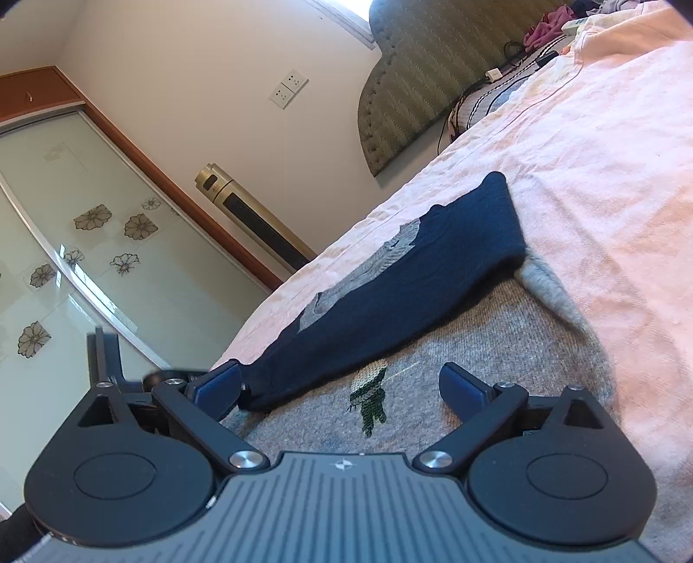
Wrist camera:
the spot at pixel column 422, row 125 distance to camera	1100 mm
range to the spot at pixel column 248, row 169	1349 mm
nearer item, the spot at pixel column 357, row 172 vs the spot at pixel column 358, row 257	The spot at pixel column 358, row 257
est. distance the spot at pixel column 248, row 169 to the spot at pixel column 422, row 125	782 mm
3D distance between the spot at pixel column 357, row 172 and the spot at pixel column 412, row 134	278 mm
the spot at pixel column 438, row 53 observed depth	933 mm
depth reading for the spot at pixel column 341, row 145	1225 mm
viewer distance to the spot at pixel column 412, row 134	1126 mm
